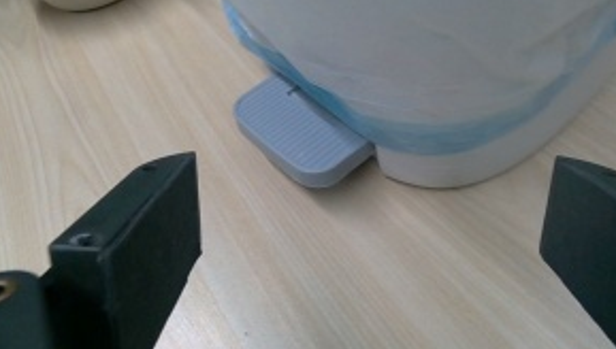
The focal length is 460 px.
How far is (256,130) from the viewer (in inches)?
8.16

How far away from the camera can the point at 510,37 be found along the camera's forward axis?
12.6cm

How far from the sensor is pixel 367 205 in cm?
20.8

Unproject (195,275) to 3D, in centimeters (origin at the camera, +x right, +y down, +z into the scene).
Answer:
(-4.8, 4.3, 20.4)

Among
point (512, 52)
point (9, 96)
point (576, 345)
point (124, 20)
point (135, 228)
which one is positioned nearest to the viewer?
point (135, 228)

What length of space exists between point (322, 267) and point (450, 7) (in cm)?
11.7

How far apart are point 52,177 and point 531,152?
0.802ft

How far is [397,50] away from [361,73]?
18 mm

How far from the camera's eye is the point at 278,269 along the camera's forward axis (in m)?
0.198

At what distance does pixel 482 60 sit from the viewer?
133 mm

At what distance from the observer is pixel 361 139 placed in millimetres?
196

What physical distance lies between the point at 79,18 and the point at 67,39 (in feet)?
0.083

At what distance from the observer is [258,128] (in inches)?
8.17

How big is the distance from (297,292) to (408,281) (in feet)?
0.146

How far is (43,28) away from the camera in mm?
345

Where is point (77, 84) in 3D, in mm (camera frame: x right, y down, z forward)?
(-148, -58, 298)

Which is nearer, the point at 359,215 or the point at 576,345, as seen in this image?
the point at 576,345

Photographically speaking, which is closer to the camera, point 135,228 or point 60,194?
point 135,228

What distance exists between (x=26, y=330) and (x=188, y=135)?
0.204m

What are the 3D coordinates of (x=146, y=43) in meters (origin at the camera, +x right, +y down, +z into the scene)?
(-0.109, -0.089, 0.311)

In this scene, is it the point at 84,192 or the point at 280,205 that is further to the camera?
the point at 84,192

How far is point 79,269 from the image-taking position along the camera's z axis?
0.065 meters

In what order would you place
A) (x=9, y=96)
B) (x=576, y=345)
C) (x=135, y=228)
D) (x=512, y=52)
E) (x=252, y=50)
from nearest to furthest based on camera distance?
(x=135, y=228) < (x=512, y=52) < (x=576, y=345) < (x=252, y=50) < (x=9, y=96)
